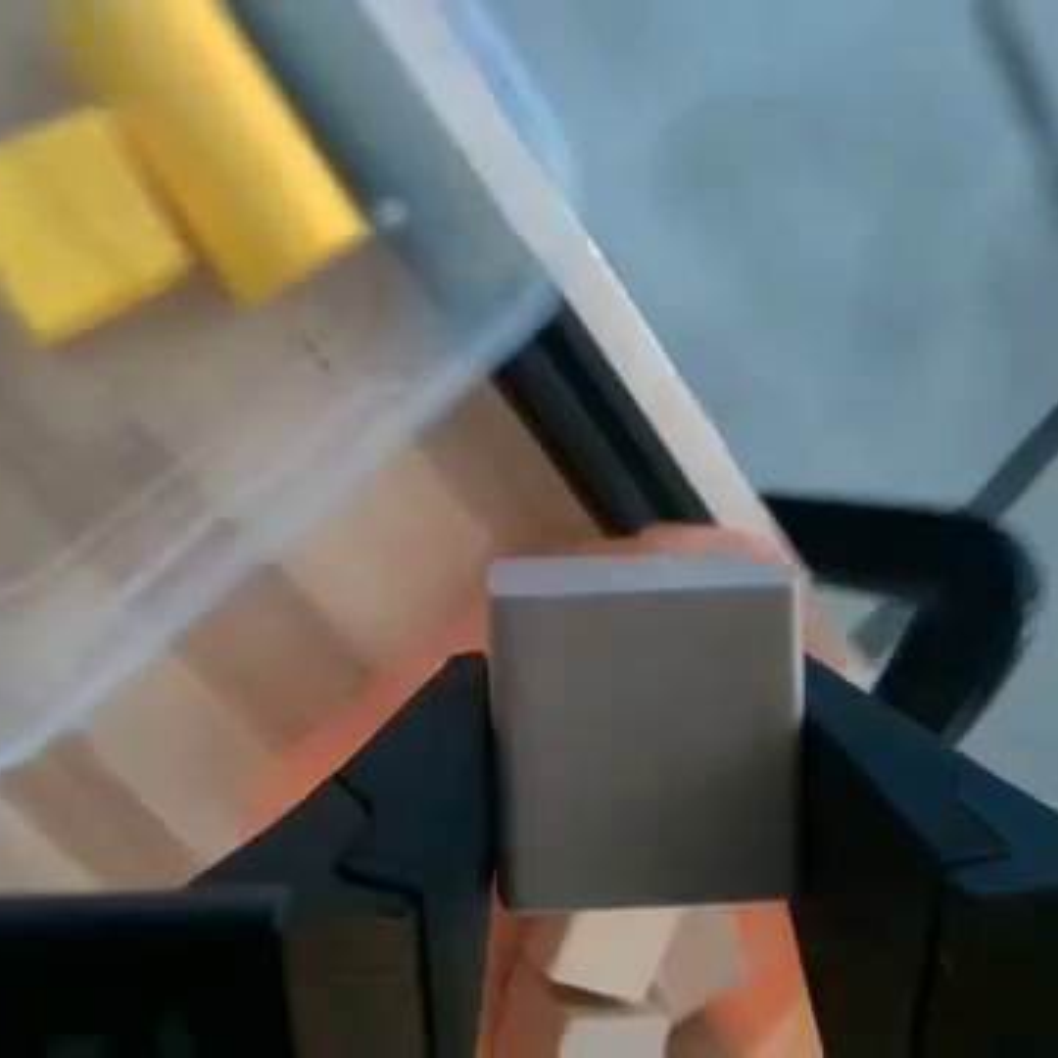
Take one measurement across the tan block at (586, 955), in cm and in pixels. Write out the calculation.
True size ≈ 3.5 cm
Edge pixels: (524, 955), (665, 955)
Apparent size = 665 − 524 = 141 px
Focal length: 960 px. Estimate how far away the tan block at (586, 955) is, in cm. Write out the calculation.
Distance from the camera = focal length × true size / apparent size = 960 × 3.5 / 141 = 23.8 cm
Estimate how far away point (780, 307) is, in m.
1.35
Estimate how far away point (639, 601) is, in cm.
8.6
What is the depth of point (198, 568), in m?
0.21
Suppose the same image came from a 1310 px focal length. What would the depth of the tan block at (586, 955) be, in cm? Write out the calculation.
Distance from the camera = focal length × true size / apparent size = 1310 × 3.5 / 141 = 32.5 cm
